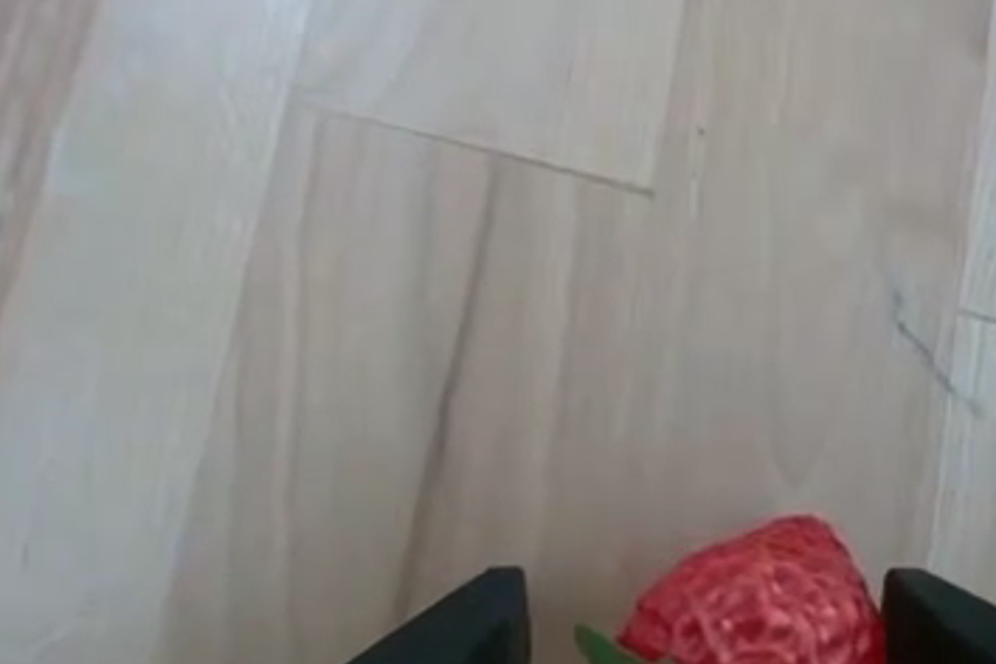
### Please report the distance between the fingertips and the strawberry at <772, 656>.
approximately 1.5 cm

